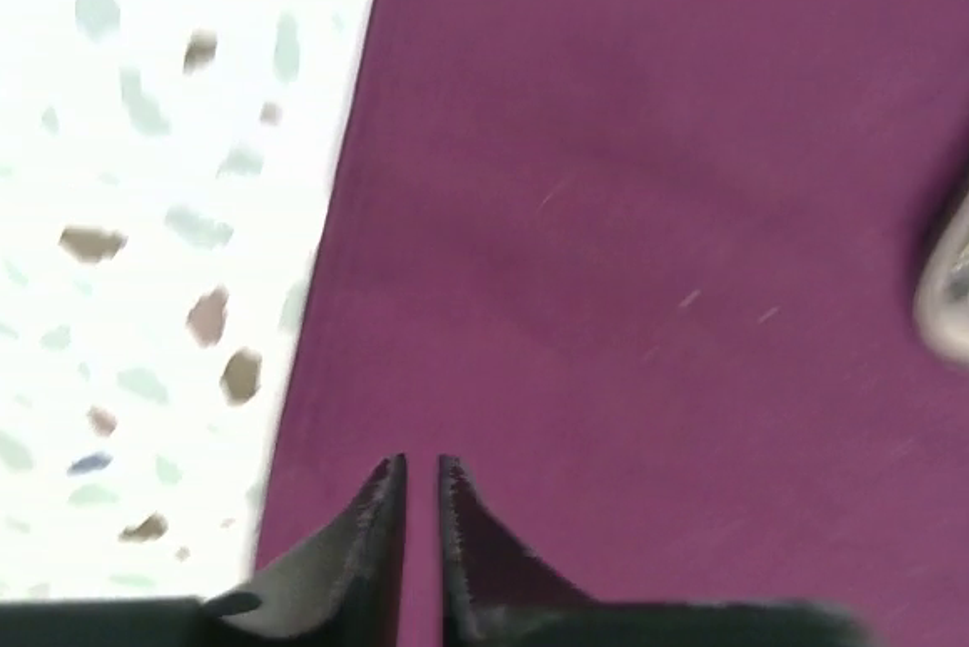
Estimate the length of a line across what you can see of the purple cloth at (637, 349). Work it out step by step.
Actual span ≈ 20.5 cm
Edge pixels: (299, 349), (924, 349)
Span in pixels = 924 - 299 = 625 px
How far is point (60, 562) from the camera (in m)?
0.254
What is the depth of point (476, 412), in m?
0.222
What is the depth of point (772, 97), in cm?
17.7
